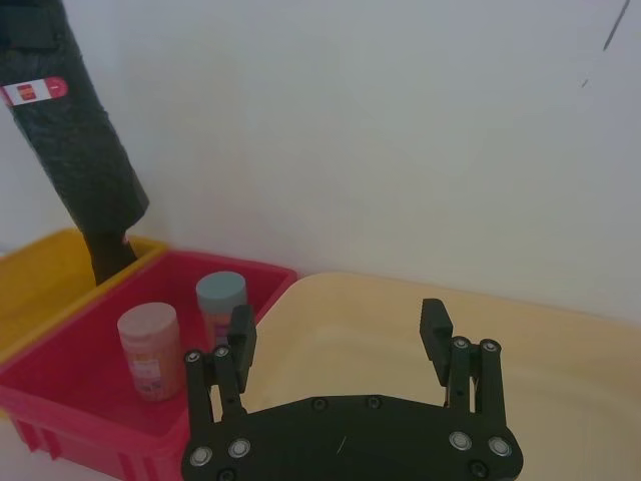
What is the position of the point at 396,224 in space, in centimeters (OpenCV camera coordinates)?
(7.4, -1.5, 39.5)

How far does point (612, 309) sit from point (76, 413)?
0.440 m

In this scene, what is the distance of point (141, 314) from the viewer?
1.159ft

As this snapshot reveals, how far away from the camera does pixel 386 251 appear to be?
0.412 m

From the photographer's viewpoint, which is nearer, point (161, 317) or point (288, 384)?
point (161, 317)

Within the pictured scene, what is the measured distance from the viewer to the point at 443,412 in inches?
4.37

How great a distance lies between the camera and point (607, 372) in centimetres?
35.4

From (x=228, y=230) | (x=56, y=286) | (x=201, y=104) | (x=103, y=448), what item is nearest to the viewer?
(x=103, y=448)

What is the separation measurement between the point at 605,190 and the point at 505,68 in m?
0.125

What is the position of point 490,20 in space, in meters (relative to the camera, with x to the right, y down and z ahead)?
(0.125, -0.164, 0.290)

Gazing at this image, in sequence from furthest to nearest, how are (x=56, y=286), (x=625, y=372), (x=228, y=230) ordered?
1. (x=56, y=286)
2. (x=228, y=230)
3. (x=625, y=372)

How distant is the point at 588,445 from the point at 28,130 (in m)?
0.454

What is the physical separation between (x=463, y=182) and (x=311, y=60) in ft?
0.578

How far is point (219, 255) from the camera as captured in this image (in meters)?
0.492

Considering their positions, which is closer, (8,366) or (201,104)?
(8,366)

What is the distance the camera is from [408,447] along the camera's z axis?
0.102m

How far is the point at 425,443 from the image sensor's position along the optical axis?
0.103m

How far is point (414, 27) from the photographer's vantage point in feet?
1.026

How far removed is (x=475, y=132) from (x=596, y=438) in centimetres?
26.9

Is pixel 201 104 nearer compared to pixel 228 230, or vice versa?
pixel 201 104

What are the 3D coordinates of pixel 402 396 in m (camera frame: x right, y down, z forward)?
(0.074, 0.146, 0.366)

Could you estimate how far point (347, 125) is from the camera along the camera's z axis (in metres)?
0.371

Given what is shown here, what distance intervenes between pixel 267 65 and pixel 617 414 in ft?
1.448
